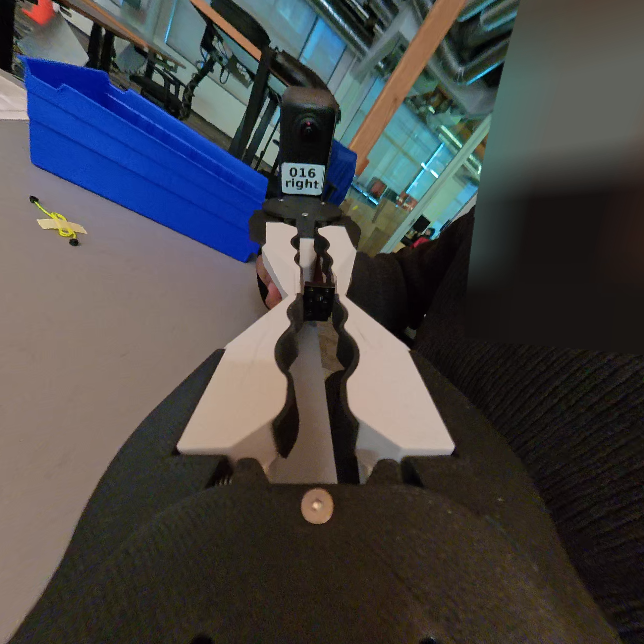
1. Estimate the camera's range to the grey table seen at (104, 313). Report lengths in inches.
Close to 9.0 inches.
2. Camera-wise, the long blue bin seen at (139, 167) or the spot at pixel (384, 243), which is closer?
The long blue bin seen at (139, 167) is closer.
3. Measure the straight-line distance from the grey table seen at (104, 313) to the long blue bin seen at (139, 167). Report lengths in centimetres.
I'd say 21.4 centimetres.
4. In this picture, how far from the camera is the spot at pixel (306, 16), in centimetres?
Roughly 494.0 centimetres from the viewpoint.
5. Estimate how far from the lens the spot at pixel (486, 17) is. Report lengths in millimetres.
The camera is 2226 millimetres from the spot at pixel (486, 17).
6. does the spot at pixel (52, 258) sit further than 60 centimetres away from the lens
no
